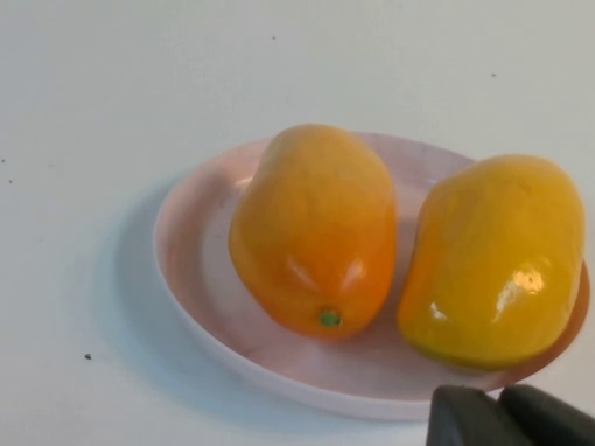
Operator: What's the grasp width for one of the fruits? I need it in inches. Tell me briefly.
Robot: About 2.6 inches.
Operator: What is the distance between the camera and the fruits? I need it in inches. Tell me briefly.
Robot: About 10.1 inches.
